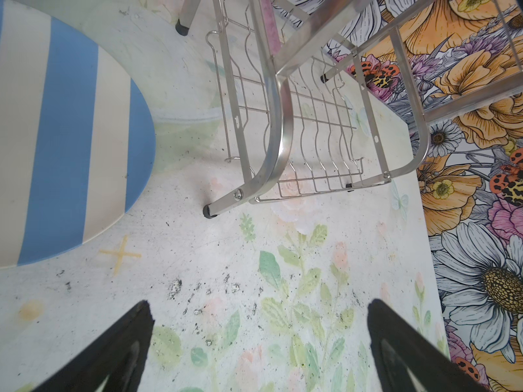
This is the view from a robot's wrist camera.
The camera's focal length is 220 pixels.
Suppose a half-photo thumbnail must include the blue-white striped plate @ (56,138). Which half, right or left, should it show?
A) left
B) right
A)
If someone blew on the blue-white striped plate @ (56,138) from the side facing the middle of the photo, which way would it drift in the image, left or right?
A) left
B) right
A)
